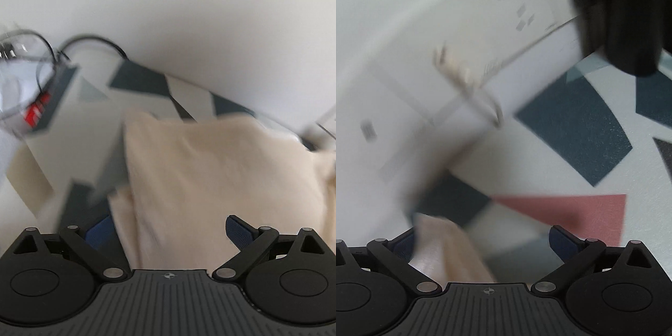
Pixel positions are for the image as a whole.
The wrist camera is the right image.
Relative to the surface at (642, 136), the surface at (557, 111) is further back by 0.044m.
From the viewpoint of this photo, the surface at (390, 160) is 0.178m away.
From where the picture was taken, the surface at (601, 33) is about 0.192m away.
